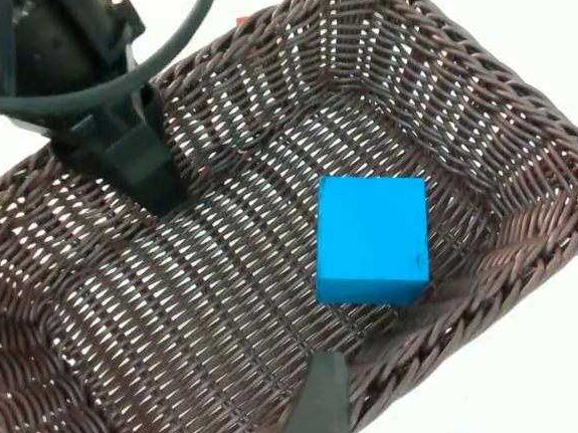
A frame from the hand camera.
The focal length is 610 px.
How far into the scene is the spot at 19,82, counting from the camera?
About 25.1 cm.
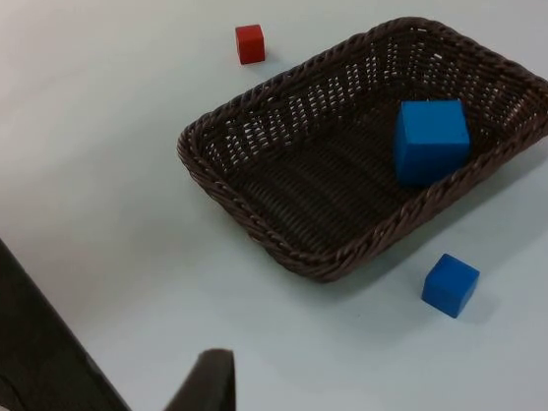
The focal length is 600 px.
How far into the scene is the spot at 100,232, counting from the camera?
About 52.2 cm.
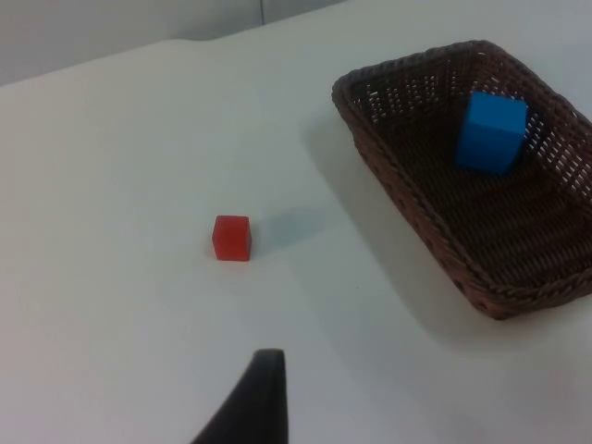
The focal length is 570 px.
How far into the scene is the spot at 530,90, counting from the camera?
About 54.3 cm.
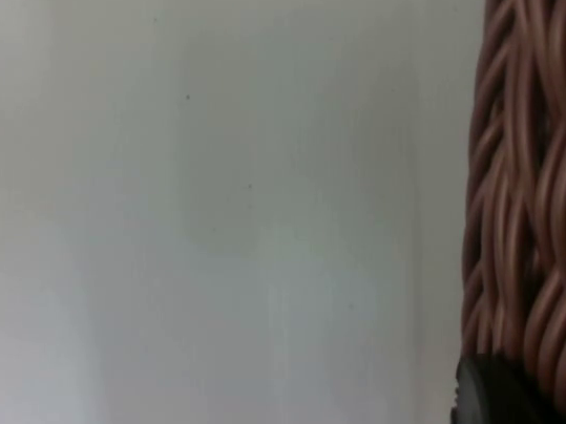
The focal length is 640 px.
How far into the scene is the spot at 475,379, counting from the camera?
About 12.9 cm.
